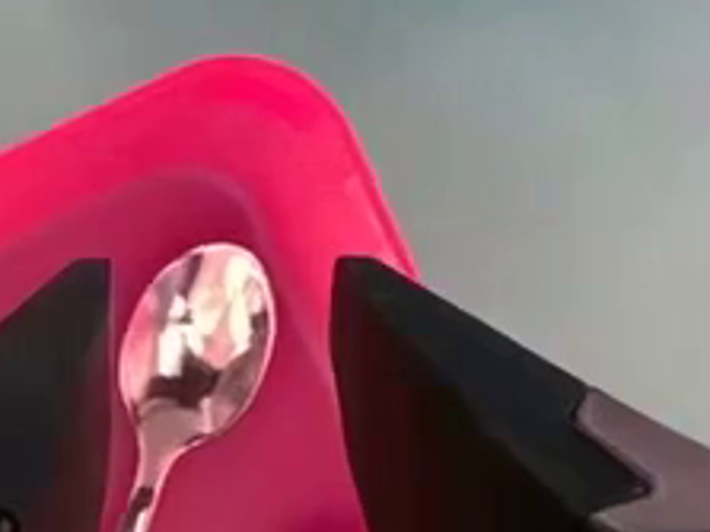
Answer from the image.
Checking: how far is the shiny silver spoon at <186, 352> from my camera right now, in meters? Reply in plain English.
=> The depth of the shiny silver spoon at <186, 352> is 0.212m.
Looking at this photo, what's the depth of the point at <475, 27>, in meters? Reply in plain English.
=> The camera is separated from the point at <475, 27> by 0.241m.
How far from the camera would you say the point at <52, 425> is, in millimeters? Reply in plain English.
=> The point at <52, 425> appears at a camera distance of 69mm.
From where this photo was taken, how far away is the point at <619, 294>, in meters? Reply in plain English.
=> Seen from the camera, the point at <619, 294> lies at a depth of 0.247m.
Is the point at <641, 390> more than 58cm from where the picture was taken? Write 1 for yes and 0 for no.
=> 0
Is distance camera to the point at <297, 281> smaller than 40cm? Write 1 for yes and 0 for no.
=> 1
